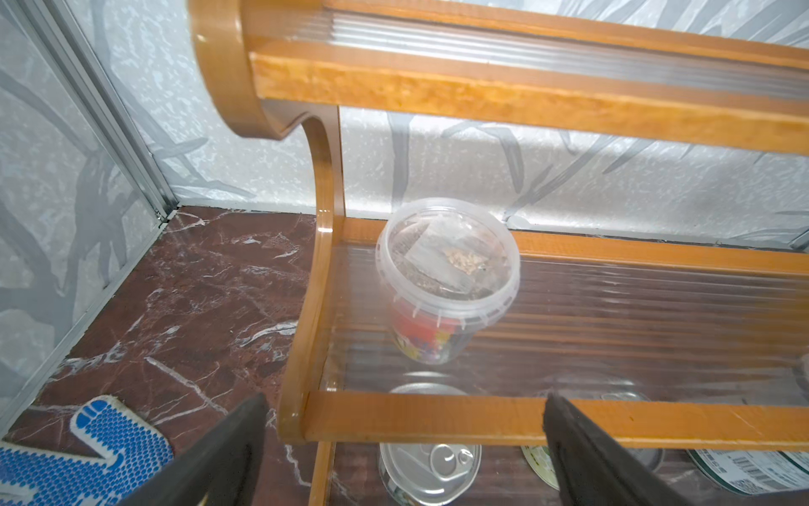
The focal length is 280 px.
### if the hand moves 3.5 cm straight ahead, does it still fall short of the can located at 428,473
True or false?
true

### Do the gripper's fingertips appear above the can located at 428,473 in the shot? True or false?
true

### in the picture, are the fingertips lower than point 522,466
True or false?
false

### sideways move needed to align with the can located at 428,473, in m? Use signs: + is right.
0.017

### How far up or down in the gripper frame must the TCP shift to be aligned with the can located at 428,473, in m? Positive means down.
0.128

